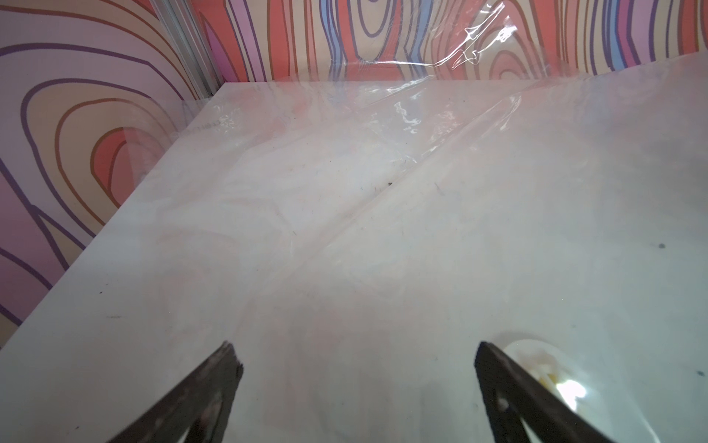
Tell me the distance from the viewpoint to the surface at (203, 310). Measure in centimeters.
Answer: 17.4 cm.
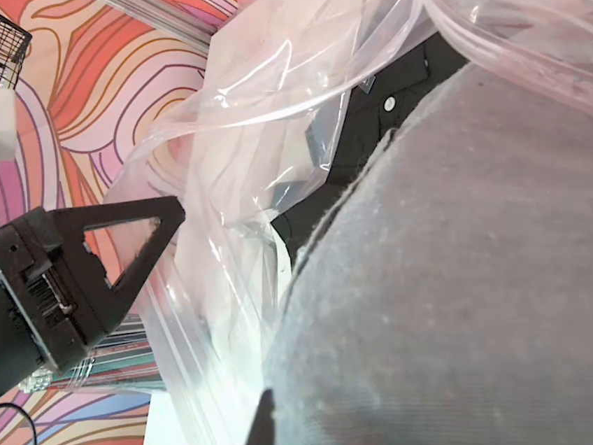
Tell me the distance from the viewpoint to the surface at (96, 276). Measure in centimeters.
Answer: 24.5 cm.
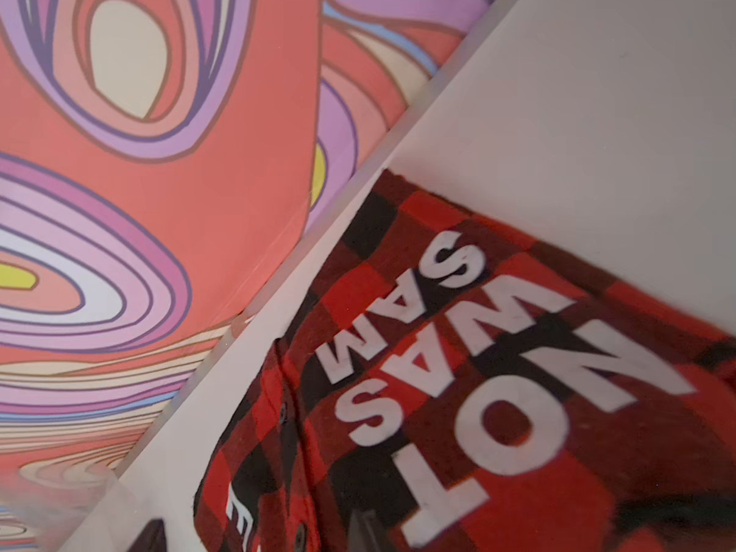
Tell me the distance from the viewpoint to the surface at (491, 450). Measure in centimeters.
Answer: 15.6 cm.
